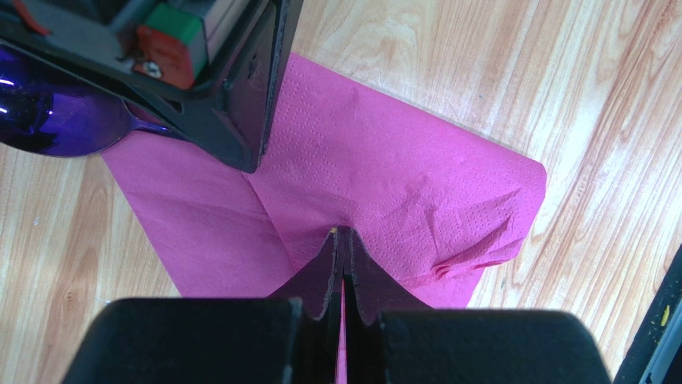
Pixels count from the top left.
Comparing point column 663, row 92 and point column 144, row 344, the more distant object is point column 663, row 92.
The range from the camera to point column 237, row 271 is 15.4 cm.
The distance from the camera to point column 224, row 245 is 15.1 cm.
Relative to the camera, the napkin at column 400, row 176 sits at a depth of 15.1 cm.
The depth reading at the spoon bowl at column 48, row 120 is 12.0 cm.
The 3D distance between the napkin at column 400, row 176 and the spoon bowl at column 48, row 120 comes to 13.3 cm.
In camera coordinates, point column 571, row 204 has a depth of 16.2 cm.
